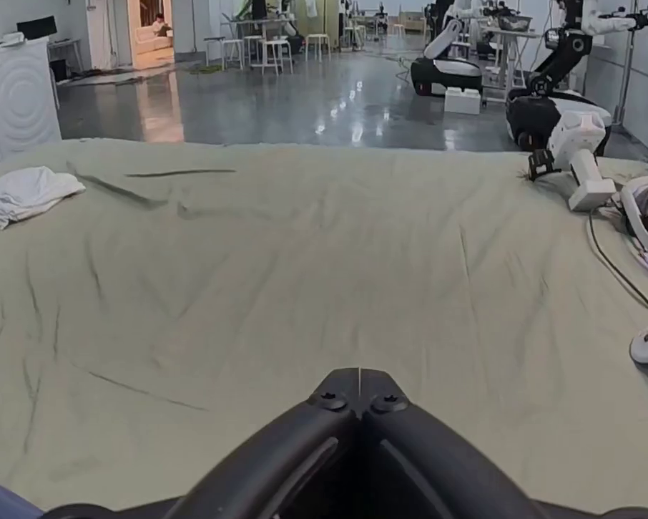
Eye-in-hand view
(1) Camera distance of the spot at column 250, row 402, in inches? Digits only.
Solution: 14.9
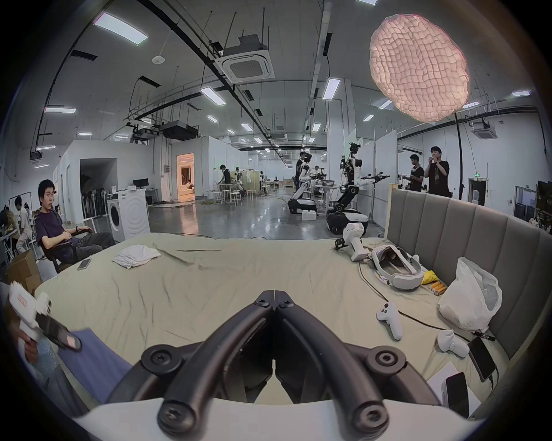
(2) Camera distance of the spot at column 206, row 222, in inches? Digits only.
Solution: 135.7
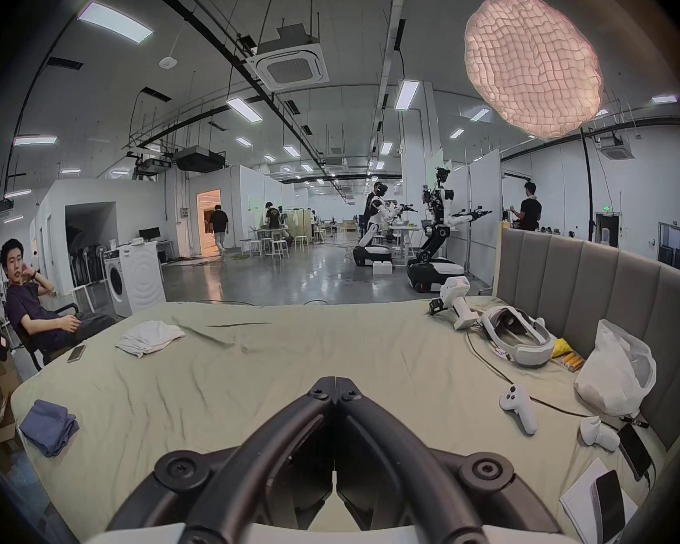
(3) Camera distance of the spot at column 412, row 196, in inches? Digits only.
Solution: 218.9
